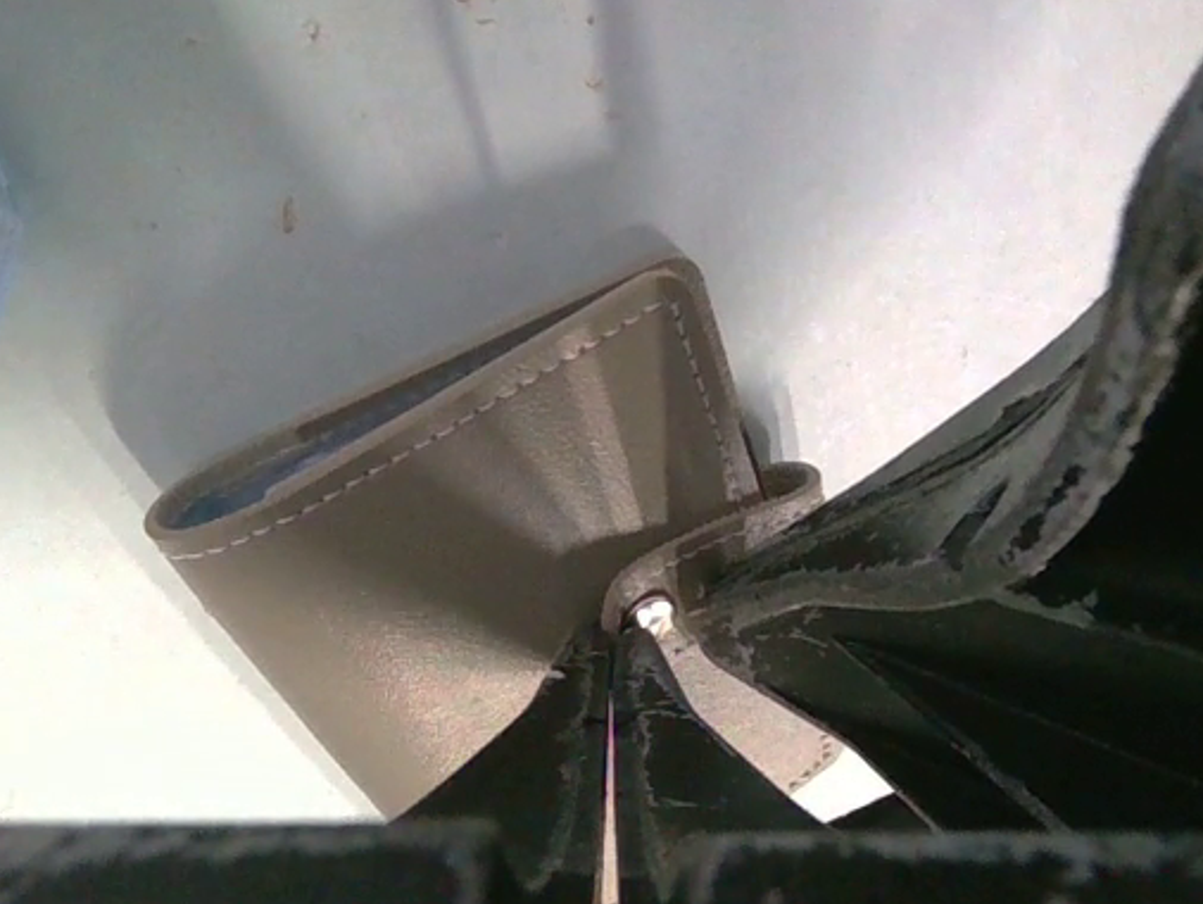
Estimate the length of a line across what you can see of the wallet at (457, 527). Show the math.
Physical size ≈ 7.5 cm
Edges: (259, 668), (719, 342)
Size in the image = √((719 - 259)² + (668 - 342)²) = 564 px
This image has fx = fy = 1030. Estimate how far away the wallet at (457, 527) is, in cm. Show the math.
Distance from the camera = focal length × physical size / size in the image = 1030 × 7.5 / 564 = 13.7 cm
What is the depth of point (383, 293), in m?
0.129
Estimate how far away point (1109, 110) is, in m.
0.152
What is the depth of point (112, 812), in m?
0.158
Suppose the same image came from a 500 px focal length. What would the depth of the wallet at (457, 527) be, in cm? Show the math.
Distance from the camera = focal length × physical size / size in the image = 500 × 7.5 / 564 = 6.6 cm
